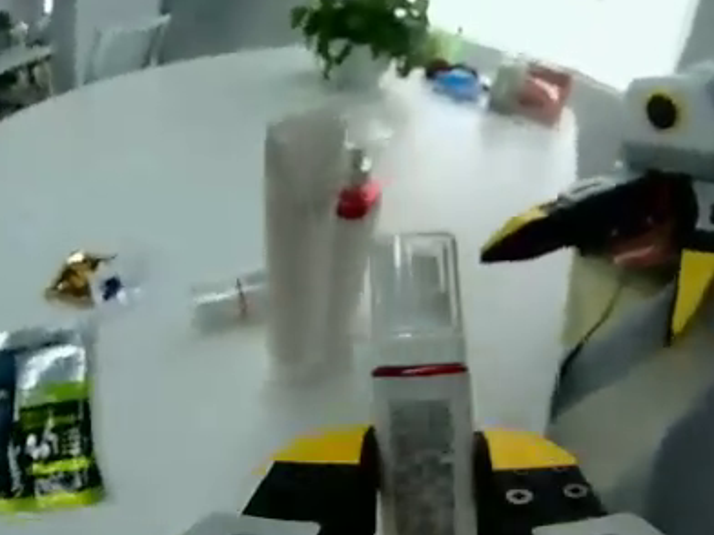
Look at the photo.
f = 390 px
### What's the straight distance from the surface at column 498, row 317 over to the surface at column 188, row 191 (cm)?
38.6

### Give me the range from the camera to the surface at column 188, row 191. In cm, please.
44.6

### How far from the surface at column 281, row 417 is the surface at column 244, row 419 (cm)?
2.6

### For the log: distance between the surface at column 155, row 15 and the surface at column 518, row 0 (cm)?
257.7

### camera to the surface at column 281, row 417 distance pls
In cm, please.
25.0

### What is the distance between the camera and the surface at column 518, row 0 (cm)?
173.8

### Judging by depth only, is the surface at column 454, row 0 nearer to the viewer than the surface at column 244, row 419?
No

